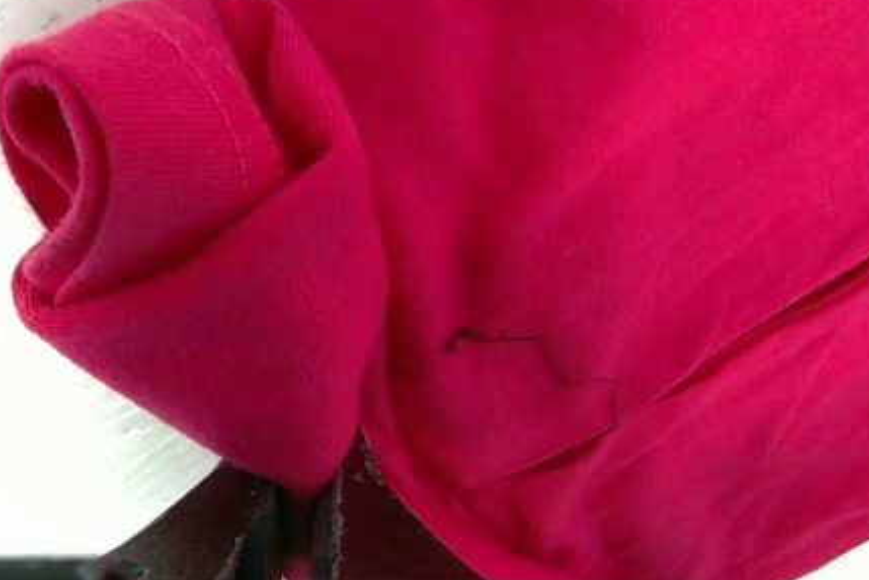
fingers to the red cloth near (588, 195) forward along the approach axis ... 2.2 cm
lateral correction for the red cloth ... 4.7 cm to the right
